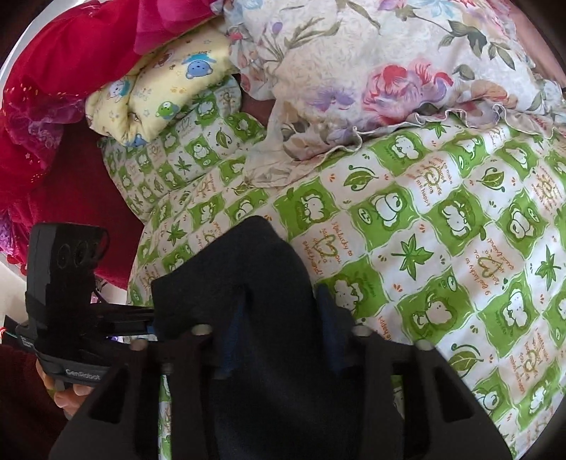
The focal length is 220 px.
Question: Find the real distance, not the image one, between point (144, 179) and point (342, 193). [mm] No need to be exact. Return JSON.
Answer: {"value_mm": 325}

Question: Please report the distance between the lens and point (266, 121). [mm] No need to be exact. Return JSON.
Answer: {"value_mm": 268}

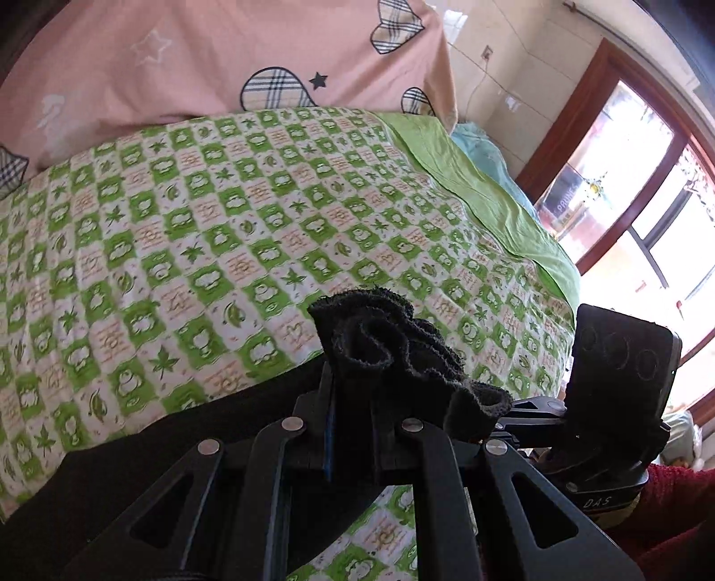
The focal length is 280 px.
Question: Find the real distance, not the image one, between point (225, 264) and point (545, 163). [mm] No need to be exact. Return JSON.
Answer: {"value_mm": 2054}

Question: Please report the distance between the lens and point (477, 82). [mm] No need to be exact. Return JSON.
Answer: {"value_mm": 1029}

